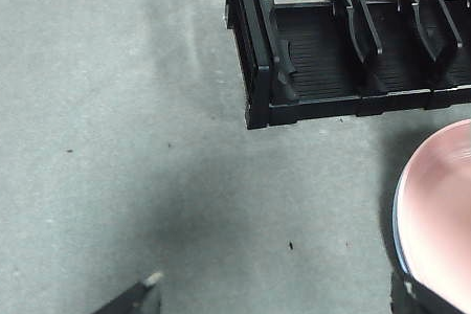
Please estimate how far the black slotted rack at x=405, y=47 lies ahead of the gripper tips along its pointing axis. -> Around 0.329 m.
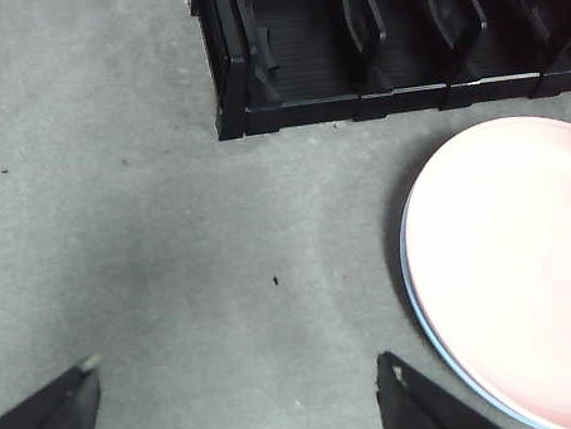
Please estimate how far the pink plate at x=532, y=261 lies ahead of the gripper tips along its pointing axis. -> Around 0.229 m.
